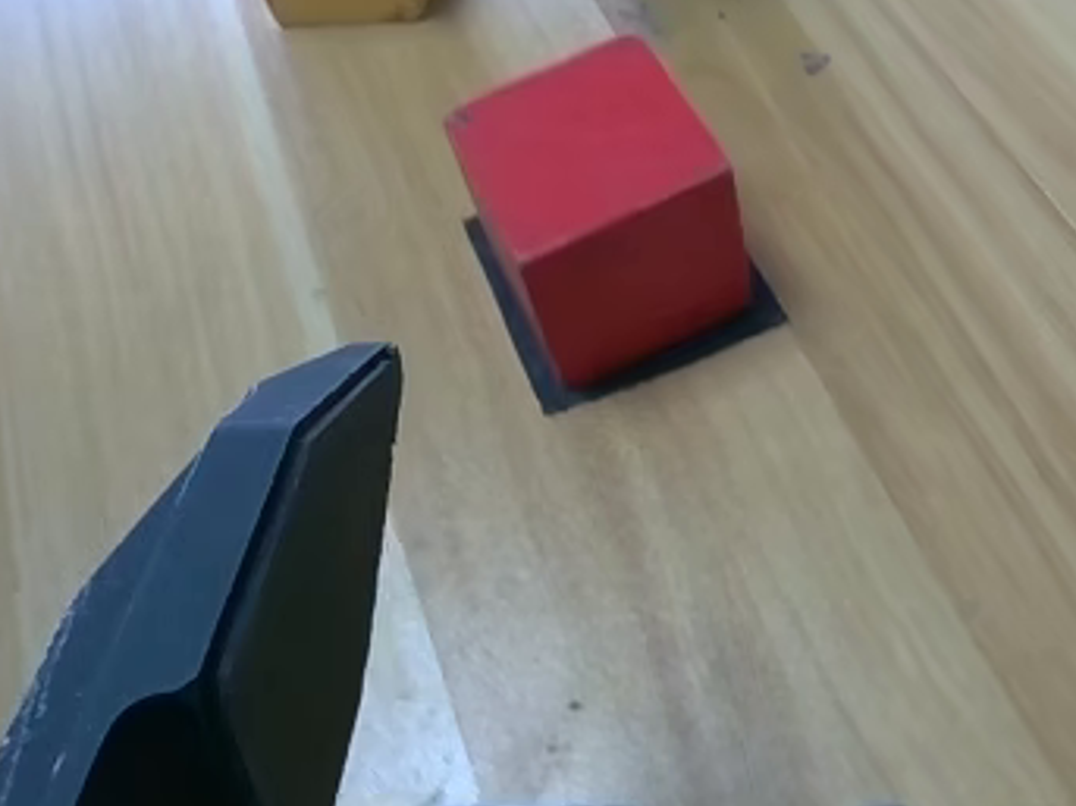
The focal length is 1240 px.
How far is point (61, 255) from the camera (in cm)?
26.6
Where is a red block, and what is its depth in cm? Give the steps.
Location: (597, 177)
Endpoints: (544, 70), (675, 341)
Span in pixels = sqrt((675 - 544)^2 + (341 - 70)^2) = 301 px
Physical span: about 5.4 cm
Distance from the camera = focal length * physical span / span in pixels = 1240 * 5.4 / 301 = 22.2 cm
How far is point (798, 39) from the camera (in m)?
0.274
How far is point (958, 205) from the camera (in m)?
0.241
